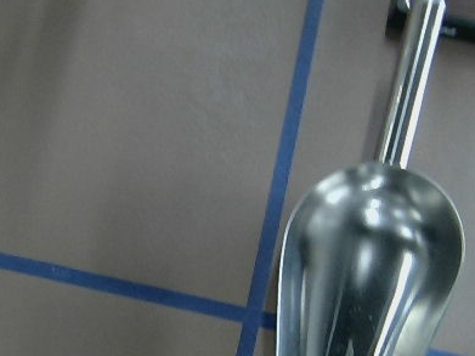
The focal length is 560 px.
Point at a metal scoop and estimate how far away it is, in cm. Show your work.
Position in the image: (369, 288)
Edges: (315, 185), (463, 238)
Apparent span = √((463 - 315)² + (238 - 185)²) = 157 px
True span ≈ 8.3 cm
Distance from the camera = focal length × true span / apparent span = 560 × 8.3 / 157 = 29.6 cm
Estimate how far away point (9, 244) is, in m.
0.350
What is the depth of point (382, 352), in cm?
31.4
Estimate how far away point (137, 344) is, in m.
0.342
